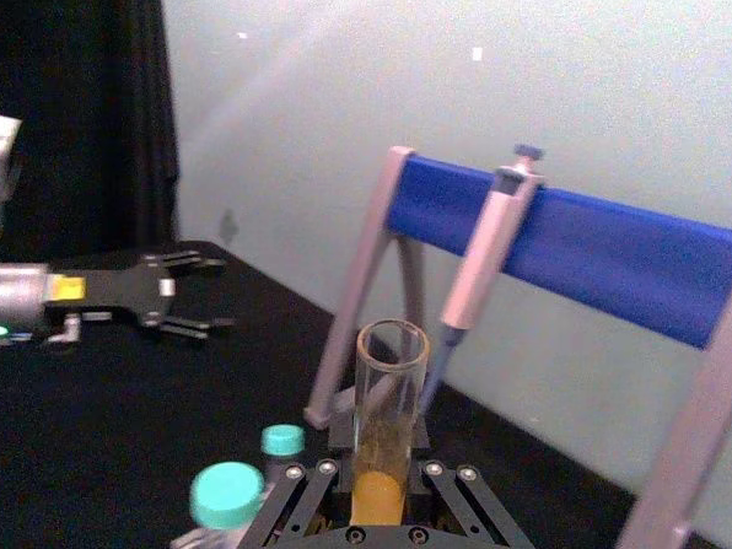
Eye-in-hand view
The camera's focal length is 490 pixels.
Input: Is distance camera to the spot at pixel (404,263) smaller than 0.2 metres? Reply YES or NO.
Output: NO.
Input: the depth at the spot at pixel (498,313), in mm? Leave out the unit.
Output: 515
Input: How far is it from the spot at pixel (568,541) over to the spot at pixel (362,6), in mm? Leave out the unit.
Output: 579
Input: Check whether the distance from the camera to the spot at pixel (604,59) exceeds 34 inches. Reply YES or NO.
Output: NO.
